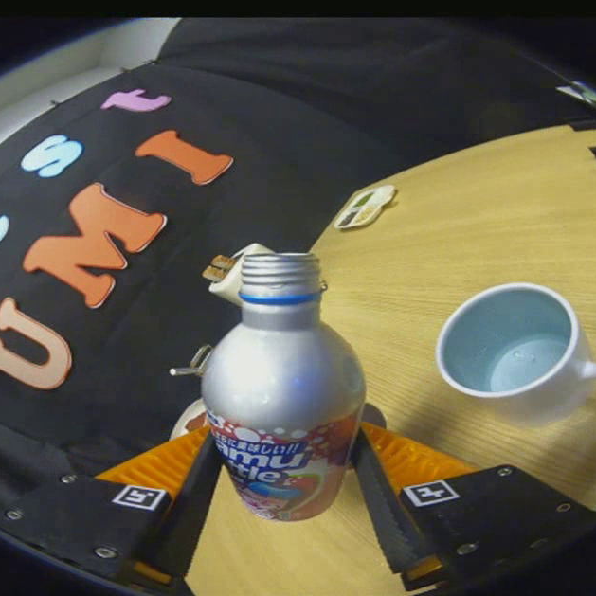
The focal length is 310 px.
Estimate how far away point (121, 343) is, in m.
0.681
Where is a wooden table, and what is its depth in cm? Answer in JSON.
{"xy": [514, 214], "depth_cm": 20.0}
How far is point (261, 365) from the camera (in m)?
0.097
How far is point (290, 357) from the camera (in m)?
0.097
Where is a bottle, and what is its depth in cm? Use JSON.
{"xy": [281, 388], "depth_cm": 9.3}
